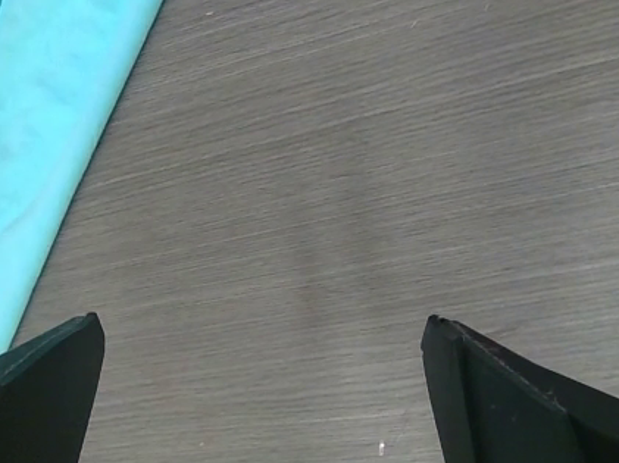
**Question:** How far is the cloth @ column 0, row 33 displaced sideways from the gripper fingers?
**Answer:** left 7.3 inches

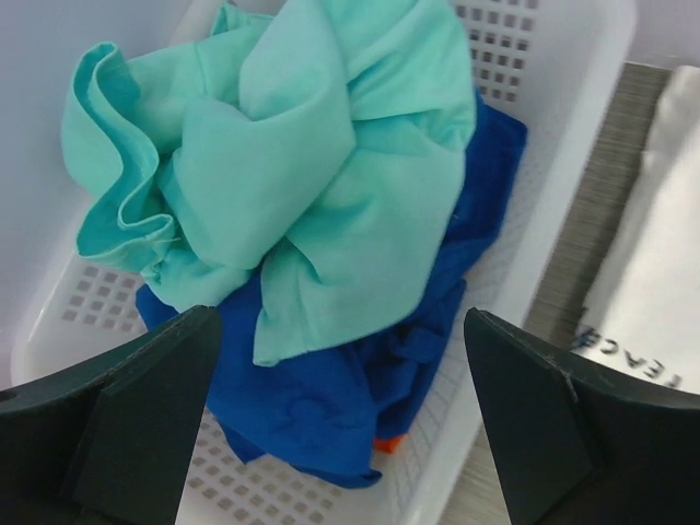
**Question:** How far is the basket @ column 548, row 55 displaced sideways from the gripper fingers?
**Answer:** right 4.7 inches

